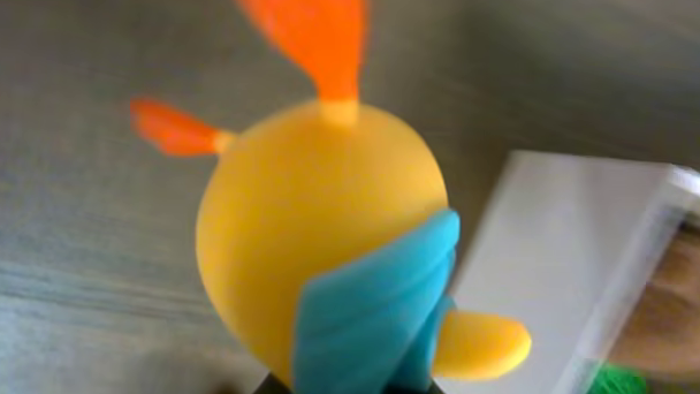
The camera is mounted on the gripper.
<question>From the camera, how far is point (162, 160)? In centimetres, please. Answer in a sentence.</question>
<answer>From where the picture was taken, point (162, 160) is about 20.6cm away.</answer>
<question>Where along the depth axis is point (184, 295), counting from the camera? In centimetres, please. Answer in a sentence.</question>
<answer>The camera is separated from point (184, 295) by 21.9cm.</answer>
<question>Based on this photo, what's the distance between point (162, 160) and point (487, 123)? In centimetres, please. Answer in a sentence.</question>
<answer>The actual distance between point (162, 160) and point (487, 123) is close to 19.8cm.</answer>
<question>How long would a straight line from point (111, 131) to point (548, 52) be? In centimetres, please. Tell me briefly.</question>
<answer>Straight-line distance, point (111, 131) to point (548, 52): 26.8cm.</answer>
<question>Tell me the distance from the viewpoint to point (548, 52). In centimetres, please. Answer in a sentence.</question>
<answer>Point (548, 52) is at a depth of 24.3cm.</answer>
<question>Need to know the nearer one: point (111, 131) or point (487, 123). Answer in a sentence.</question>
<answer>Comparing point (111, 131) and point (487, 123), the smaller distance from the camera belongs to point (111, 131).</answer>
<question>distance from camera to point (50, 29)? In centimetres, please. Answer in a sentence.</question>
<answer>The camera sees point (50, 29) at a depth of 18.5cm.</answer>
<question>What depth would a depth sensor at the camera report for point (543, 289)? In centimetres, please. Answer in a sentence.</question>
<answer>The distance between the lens and point (543, 289) is 18.2cm.</answer>
